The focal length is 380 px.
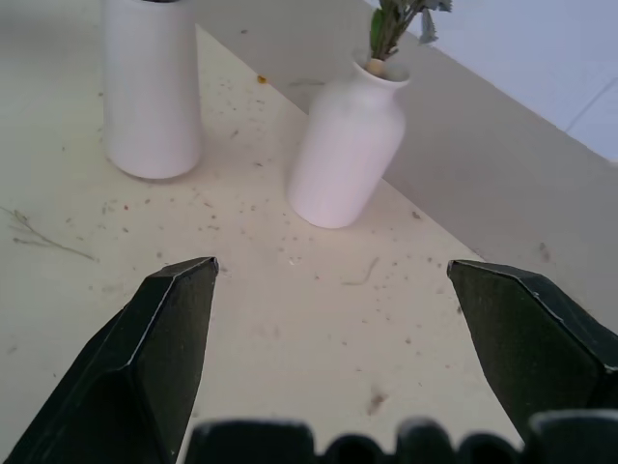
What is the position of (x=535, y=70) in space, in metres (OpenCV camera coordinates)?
(0.368, -0.256, 0.600)

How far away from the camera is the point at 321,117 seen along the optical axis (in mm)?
283

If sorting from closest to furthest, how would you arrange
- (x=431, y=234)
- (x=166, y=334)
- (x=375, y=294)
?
(x=166, y=334) → (x=375, y=294) → (x=431, y=234)

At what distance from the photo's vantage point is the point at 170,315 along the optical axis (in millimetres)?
71

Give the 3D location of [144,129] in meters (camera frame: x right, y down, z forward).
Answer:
(-0.121, -0.077, 0.288)

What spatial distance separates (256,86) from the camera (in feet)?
1.54

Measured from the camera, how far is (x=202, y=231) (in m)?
0.31

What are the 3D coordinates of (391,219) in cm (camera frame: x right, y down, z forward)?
(8.9, -1.1, 38.9)

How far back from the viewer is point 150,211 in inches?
12.18

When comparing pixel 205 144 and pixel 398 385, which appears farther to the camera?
pixel 205 144

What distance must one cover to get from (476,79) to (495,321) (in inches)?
27.37

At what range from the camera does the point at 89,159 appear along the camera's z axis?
0.32m

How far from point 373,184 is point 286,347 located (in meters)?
0.15

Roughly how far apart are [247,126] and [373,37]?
7.43 inches

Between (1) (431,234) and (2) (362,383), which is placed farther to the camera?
(1) (431,234)

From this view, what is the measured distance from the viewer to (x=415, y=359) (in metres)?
0.30

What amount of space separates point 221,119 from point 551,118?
0.53m

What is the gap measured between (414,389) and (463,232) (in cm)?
19.7

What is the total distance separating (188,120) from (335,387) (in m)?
0.23

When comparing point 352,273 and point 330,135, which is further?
point 352,273

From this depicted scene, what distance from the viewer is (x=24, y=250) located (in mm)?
258

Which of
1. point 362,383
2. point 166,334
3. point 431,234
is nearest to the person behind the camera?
point 166,334

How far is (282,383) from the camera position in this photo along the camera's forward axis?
25.6cm
